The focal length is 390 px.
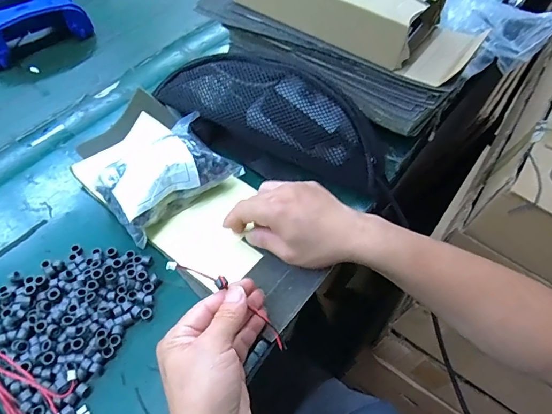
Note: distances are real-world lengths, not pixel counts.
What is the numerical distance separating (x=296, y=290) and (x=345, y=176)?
0.486 ft

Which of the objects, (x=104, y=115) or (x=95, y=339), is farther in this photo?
(x=104, y=115)

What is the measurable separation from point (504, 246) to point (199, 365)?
1.396 ft

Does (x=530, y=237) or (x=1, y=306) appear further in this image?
(x=530, y=237)

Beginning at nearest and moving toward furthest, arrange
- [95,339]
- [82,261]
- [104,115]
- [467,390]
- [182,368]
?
1. [182,368]
2. [95,339]
3. [82,261]
4. [104,115]
5. [467,390]

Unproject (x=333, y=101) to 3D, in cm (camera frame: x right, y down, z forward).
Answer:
(6.1, -11.2, 42.0)

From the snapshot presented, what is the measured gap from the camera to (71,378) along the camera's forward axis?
309mm

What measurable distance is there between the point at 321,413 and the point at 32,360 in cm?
33.1

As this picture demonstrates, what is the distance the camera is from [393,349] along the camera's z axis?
0.676 meters

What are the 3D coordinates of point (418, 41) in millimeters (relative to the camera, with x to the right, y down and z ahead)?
(170, -198, 478)

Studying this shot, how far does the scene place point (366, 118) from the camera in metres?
0.488

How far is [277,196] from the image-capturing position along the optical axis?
13.56 inches

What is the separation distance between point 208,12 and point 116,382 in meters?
0.449

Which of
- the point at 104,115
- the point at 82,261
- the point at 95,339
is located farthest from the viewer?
the point at 104,115

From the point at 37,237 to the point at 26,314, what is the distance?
0.286 feet

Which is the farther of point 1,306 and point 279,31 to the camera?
point 279,31

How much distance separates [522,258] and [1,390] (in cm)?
57.0

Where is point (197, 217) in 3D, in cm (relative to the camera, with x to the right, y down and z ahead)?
(-8.4, 1.1, 42.0)

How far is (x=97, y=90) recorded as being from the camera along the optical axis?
543 millimetres

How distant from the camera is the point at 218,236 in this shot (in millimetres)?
405

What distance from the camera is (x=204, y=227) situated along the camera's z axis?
41.2 cm

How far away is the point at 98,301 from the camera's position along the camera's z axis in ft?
1.148

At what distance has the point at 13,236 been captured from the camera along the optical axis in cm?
39.3
